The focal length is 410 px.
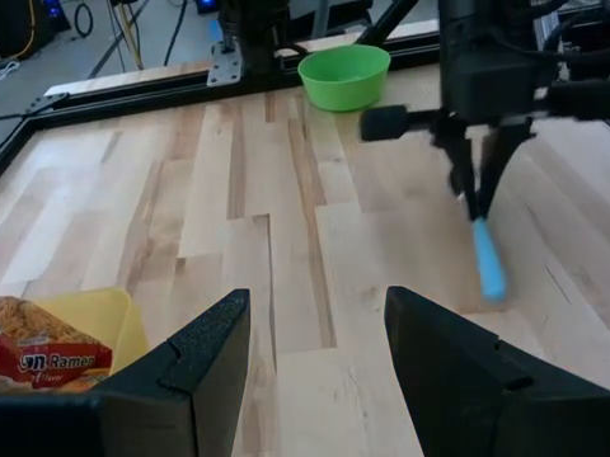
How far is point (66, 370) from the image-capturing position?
0.823 feet

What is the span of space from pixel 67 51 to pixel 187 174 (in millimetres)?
4434

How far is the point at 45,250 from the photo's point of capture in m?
0.402

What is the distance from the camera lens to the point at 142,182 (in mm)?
475

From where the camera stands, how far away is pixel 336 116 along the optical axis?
0.531m

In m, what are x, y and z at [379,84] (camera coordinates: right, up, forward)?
(0.092, 0.181, 0.523)

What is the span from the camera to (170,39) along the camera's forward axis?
3.283 meters

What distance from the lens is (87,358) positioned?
267mm

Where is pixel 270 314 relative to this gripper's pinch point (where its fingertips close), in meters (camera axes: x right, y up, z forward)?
(-0.031, -0.046, 0.208)

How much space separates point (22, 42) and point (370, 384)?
4993 mm

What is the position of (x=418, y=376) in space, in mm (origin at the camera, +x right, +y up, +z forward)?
(24, -31, 87)

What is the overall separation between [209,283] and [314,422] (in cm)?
14.7

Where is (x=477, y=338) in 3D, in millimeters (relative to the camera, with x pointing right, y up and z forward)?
(31, -20, 77)

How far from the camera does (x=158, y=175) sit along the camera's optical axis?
480mm

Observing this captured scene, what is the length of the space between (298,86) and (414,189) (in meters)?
0.289

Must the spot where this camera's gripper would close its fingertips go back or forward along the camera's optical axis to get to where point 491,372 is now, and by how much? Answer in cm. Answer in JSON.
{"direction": "back", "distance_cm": 4.5}

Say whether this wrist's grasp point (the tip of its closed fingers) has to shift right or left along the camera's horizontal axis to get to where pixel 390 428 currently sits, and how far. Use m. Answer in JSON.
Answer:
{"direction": "right", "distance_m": 0.047}

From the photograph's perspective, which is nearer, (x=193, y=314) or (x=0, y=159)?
(x=193, y=314)

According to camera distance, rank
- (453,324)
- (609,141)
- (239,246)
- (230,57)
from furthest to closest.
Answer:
(230,57)
(609,141)
(239,246)
(453,324)

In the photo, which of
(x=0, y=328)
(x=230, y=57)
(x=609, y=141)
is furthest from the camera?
(x=230, y=57)

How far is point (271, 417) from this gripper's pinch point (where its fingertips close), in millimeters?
181

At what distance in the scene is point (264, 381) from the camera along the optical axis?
10.90 inches

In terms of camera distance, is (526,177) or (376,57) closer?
(526,177)

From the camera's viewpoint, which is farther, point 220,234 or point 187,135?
point 187,135

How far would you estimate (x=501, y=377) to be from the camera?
6.3cm

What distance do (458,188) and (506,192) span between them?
0.170ft

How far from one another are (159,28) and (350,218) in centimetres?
384.5
